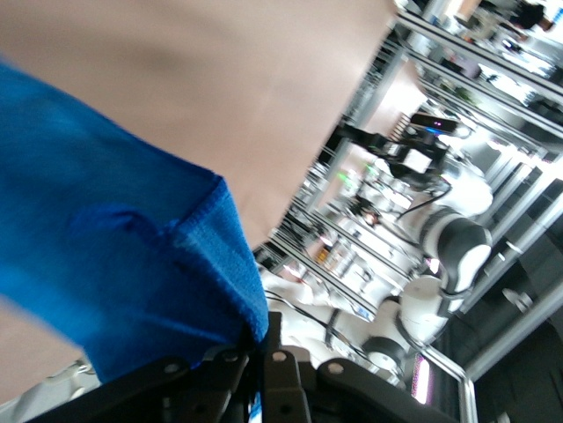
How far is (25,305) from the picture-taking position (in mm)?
140

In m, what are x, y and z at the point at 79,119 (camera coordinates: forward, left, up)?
(0.184, 0.112, 0.052)

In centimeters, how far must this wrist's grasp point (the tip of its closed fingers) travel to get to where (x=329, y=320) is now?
80.7

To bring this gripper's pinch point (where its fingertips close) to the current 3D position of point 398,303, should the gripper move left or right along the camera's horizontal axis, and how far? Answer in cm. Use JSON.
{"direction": "right", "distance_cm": 28.8}

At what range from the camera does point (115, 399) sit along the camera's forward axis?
9.4 centimetres

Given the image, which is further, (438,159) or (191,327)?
(438,159)

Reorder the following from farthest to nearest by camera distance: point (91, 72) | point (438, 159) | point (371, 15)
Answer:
point (371, 15) > point (438, 159) > point (91, 72)

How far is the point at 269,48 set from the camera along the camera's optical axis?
779mm

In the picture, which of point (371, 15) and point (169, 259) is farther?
point (371, 15)

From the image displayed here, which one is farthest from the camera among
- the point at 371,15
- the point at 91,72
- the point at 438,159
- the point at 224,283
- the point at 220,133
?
the point at 371,15

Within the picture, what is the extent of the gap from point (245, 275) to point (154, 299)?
0.039m

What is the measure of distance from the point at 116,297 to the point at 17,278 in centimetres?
4.0

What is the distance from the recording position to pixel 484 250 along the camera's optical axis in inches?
22.79

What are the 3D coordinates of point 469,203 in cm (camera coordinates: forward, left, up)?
(63.9, -34.9, 2.3)

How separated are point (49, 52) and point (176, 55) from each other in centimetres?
20.3

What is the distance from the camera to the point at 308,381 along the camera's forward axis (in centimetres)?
11.2

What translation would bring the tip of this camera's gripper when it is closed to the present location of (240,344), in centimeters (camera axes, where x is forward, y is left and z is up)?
(-3.4, 0.6, 1.3)

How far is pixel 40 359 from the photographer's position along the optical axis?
665mm

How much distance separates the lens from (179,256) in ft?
0.424

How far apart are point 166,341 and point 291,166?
4.356ft

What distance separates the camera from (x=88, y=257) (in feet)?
0.460

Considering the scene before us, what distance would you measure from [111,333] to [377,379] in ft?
0.356

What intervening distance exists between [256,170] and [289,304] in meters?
0.452

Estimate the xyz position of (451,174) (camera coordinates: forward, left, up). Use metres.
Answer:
(0.596, -0.294, 0.072)

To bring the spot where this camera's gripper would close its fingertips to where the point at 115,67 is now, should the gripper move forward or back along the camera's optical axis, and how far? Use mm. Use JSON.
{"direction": "forward", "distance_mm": 315}

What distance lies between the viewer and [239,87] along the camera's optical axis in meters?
0.772
